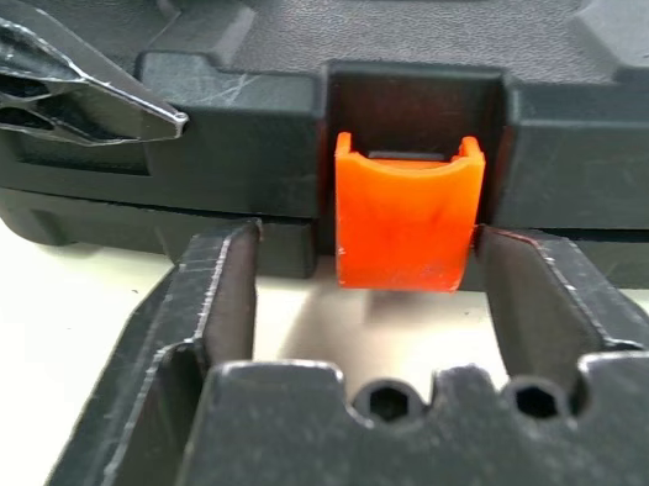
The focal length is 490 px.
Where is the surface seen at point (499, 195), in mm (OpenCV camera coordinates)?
(36, -10, 98)

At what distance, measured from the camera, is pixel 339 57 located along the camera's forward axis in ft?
0.318

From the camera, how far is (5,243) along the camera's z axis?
0.149 m

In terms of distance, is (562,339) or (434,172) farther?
(434,172)

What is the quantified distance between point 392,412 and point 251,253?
52 millimetres

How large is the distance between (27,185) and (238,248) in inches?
2.49

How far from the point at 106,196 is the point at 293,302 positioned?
0.053 metres

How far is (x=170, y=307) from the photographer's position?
0.220 feet

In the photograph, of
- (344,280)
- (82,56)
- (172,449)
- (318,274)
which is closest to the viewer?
(172,449)

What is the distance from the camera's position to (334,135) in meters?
0.103

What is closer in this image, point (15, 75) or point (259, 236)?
point (15, 75)

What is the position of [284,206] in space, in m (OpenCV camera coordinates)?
(-0.009, -0.008, 0.108)

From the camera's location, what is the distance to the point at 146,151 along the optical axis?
0.333ft

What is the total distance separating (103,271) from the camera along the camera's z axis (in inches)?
5.56

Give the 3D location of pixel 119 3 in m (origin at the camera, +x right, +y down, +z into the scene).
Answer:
(-0.053, -0.062, 0.124)

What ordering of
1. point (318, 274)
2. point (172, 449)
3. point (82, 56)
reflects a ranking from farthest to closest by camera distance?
point (318, 274), point (82, 56), point (172, 449)

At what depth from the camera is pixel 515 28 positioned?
108 mm

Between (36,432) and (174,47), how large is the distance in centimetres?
8.8

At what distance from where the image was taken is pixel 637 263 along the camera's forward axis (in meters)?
0.114

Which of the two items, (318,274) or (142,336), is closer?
(142,336)

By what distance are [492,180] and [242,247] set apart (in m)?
0.052

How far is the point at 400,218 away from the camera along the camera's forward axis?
0.331ft

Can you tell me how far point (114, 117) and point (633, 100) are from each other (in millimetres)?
97
